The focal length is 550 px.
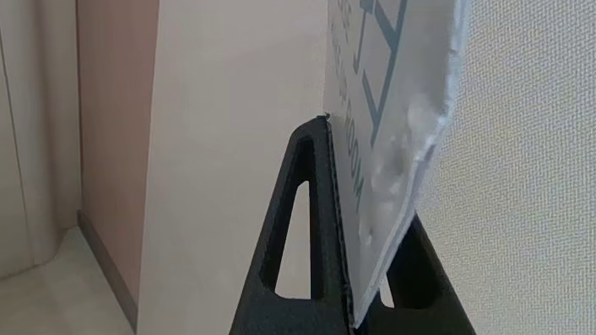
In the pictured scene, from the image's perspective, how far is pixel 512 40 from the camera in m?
0.203

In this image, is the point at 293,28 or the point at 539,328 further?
the point at 293,28

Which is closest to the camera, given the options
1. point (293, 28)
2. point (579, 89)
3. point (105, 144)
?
point (579, 89)

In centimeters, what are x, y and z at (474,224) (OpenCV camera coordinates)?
(7.8, 2.5, 24.4)

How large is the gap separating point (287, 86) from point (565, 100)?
160mm

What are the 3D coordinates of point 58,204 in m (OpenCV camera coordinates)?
(-0.420, 0.065, 0.938)

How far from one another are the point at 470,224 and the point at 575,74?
0.268ft

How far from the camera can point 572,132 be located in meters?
0.197

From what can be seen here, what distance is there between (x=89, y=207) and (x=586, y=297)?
34.92 inches

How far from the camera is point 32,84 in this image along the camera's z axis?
736 mm

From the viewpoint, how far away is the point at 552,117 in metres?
0.201

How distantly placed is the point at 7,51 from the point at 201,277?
1.323 feet

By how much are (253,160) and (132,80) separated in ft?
1.097

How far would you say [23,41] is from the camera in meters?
0.684

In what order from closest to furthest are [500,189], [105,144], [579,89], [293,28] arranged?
[579,89], [500,189], [293,28], [105,144]

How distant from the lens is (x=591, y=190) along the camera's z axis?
198mm

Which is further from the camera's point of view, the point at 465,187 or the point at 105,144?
the point at 105,144

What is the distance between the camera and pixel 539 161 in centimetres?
21.0

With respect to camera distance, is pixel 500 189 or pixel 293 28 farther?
pixel 293 28

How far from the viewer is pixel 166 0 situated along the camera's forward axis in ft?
1.314

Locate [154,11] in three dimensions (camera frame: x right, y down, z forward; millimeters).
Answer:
(-146, -159, 547)

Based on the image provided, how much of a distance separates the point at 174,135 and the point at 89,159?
0.489 meters

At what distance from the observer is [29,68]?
716 millimetres
